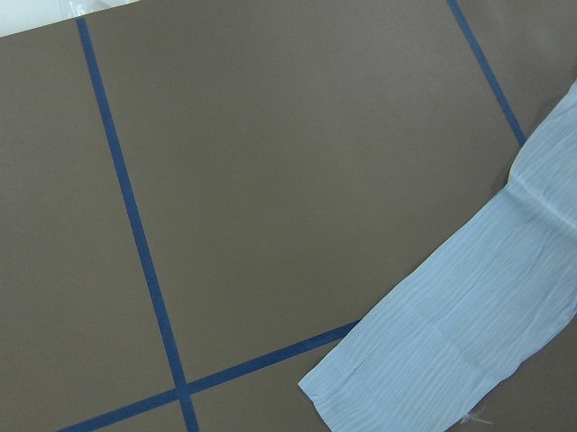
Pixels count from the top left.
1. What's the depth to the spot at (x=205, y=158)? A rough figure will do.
Around 42 cm
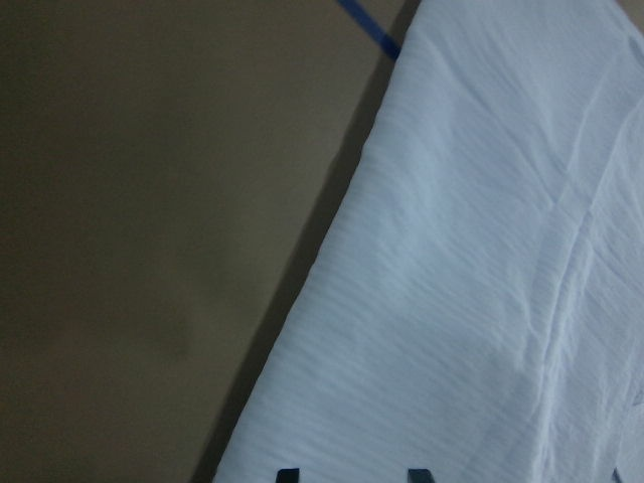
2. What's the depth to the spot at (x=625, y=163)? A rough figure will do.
Around 37 cm
